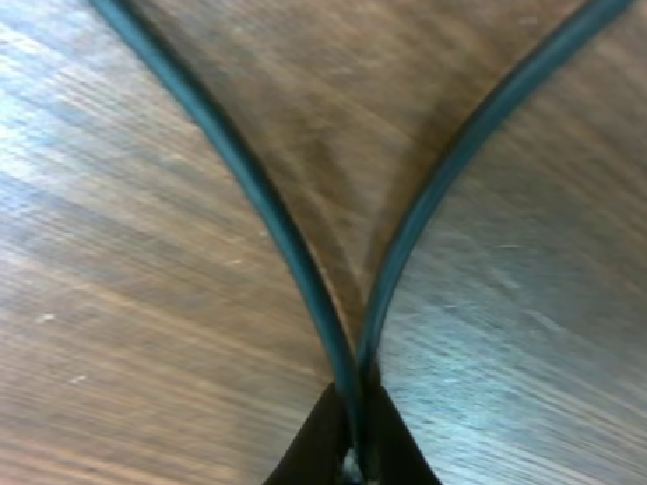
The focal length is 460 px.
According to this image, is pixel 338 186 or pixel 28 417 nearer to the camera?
pixel 338 186

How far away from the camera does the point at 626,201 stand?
77 millimetres

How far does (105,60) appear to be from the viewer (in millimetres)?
64

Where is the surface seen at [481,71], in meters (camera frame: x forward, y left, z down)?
(0.066, -0.023, -0.025)

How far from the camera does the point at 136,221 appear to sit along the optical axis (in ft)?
0.25

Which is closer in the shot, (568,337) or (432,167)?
(432,167)

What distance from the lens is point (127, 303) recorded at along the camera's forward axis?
8.4 cm

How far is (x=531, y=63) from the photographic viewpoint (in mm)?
65

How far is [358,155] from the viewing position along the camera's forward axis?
0.07 meters

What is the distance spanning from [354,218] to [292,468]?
0.04 metres

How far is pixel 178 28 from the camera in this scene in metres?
0.06

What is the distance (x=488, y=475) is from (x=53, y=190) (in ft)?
0.39

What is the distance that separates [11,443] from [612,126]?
132mm

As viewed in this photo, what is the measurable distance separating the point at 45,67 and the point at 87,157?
0.042ft

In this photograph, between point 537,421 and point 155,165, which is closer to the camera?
point 155,165

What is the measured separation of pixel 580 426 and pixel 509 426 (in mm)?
20

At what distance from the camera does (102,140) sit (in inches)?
2.72

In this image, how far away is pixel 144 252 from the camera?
0.08m

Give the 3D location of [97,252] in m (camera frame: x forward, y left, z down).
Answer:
(0.078, 0.037, 0.002)

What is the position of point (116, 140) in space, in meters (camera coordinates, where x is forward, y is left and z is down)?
(0.069, 0.030, -0.015)
